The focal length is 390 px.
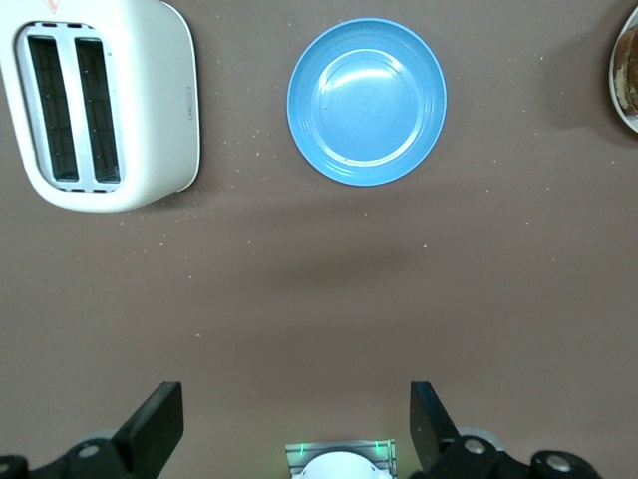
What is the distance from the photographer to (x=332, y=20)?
473 millimetres

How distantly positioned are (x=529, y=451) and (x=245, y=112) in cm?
73.7

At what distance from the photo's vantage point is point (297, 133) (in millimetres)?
497

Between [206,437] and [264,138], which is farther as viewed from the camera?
[206,437]

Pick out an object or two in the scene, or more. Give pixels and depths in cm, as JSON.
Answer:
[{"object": "white two-slot toaster", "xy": [101, 101], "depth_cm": 38.3}, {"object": "empty blue plate", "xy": [367, 101], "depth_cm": 49.5}, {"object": "beige plate", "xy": [613, 85], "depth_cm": 46.3}]

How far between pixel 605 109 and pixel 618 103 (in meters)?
0.027

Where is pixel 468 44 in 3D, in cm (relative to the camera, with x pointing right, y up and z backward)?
(18.2, 24.9, -47.8)

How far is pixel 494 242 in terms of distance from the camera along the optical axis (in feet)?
1.839

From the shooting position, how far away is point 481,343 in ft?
2.014

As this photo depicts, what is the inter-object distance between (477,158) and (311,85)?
0.792 feet

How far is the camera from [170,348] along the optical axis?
62.8 cm

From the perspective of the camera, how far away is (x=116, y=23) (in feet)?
1.097

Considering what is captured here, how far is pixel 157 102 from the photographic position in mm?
381

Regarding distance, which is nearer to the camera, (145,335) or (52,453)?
(145,335)

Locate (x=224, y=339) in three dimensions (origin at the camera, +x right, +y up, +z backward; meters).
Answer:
(-0.157, -0.154, -0.621)

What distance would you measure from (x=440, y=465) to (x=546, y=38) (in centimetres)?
54.8

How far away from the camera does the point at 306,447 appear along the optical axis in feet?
2.257

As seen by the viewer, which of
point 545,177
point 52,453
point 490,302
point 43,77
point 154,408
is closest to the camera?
point 154,408
